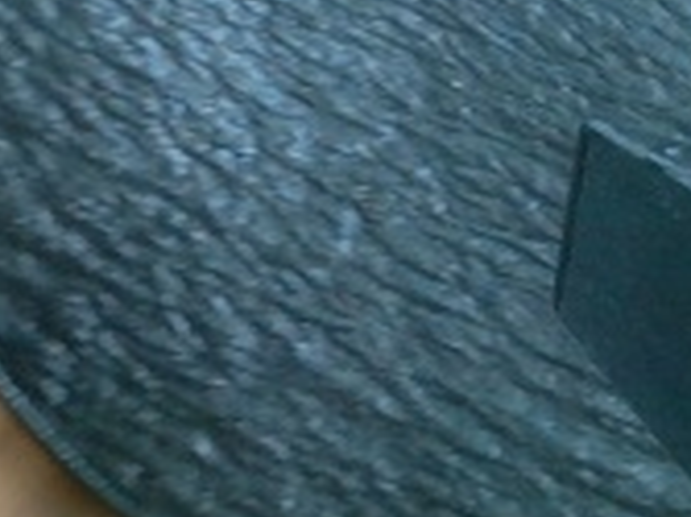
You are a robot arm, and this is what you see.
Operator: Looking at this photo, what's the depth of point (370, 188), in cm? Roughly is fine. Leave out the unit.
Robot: 17
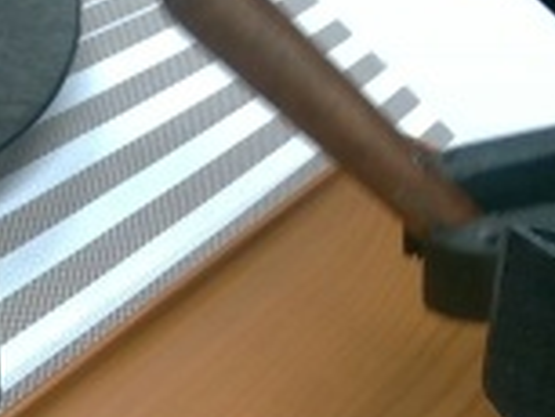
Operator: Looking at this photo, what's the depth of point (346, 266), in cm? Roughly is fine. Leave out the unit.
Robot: 30
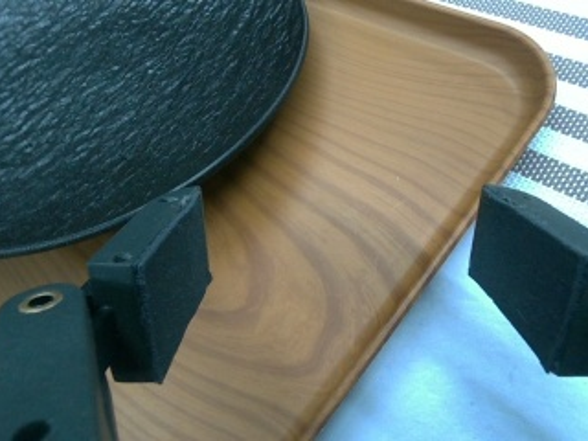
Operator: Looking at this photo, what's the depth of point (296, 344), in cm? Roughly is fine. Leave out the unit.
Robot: 13
